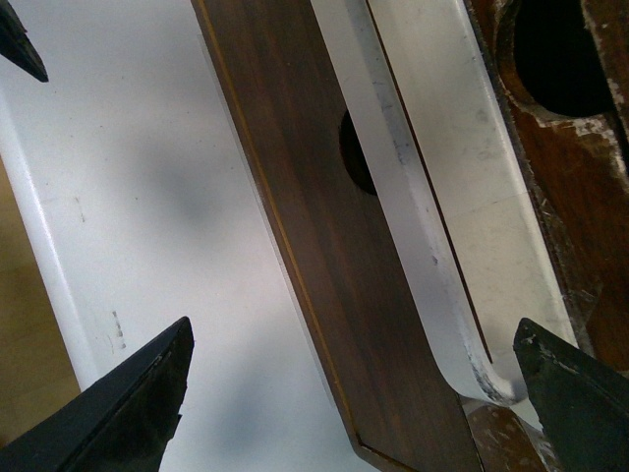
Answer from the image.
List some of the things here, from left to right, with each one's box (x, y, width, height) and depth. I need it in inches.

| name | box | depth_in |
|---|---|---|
| dark brown wooden board | [193, 0, 289, 472] | 7.9 |
| dark brown wooden board | [467, 0, 162, 371] | 3.9 |
| dark brown wooden board | [468, 405, 81, 67] | 5.8 |

